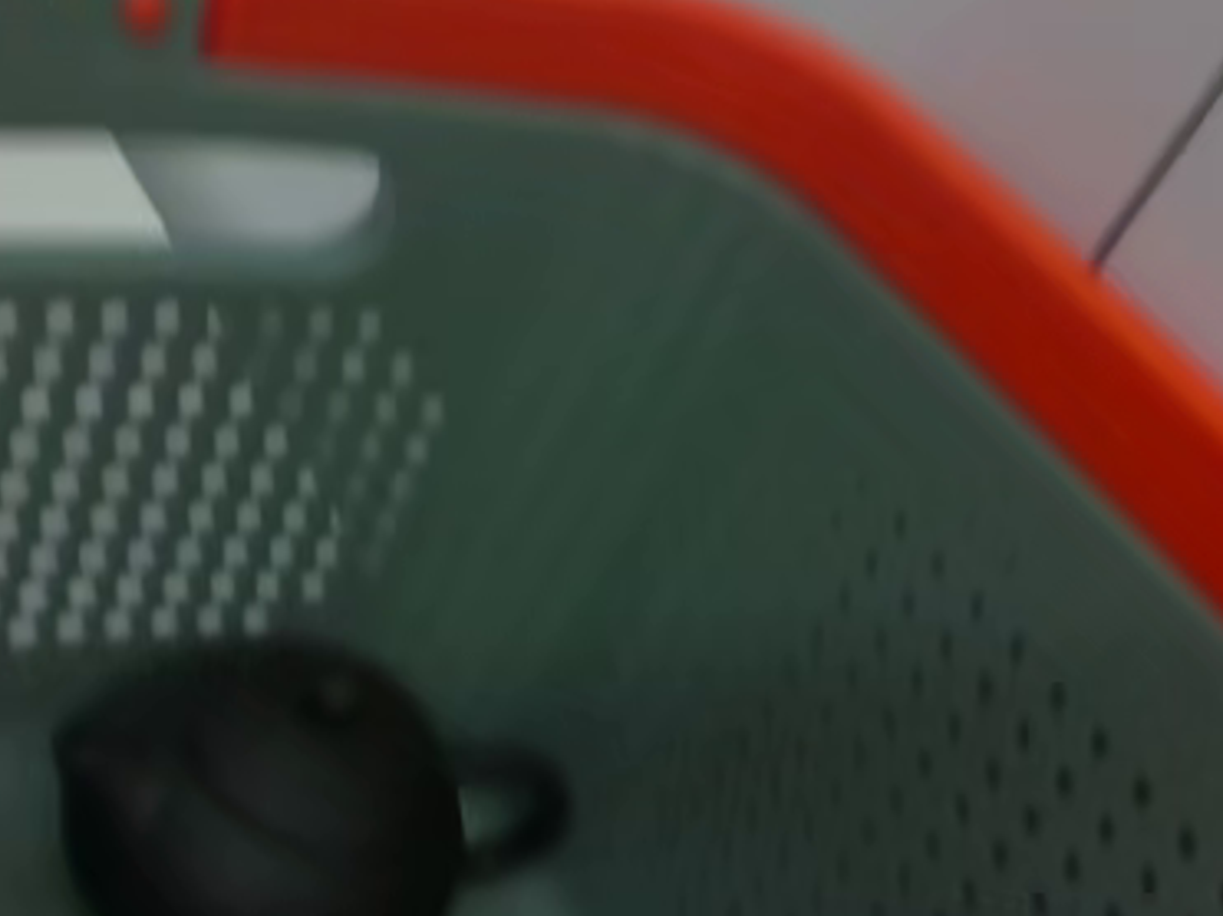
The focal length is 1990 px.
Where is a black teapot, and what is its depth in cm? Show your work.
Pixel: (281, 818)
Edge pixels: (72, 870), (457, 791)
Span in pixels = √((457 - 72)² + (870 - 791)²) = 393 px
True span ≈ 7.4 cm
Distance from the camera = focal length · true span / span in pixels = 1990 · 7.4 / 393 = 37.5 cm
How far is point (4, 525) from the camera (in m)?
0.38
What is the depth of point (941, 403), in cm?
33.6
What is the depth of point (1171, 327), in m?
0.32
